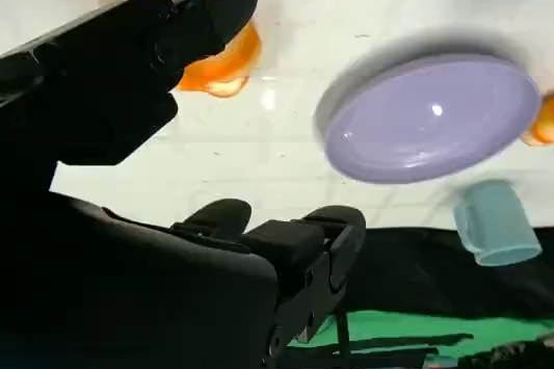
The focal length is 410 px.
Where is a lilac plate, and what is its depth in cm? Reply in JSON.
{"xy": [428, 119], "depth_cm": 40.6}
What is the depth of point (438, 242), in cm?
101.4
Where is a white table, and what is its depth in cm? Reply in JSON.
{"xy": [261, 143], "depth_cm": 42.2}
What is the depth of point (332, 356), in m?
1.181
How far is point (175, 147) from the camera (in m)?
0.415
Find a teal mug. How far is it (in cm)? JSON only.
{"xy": [495, 223], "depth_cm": 52.1}
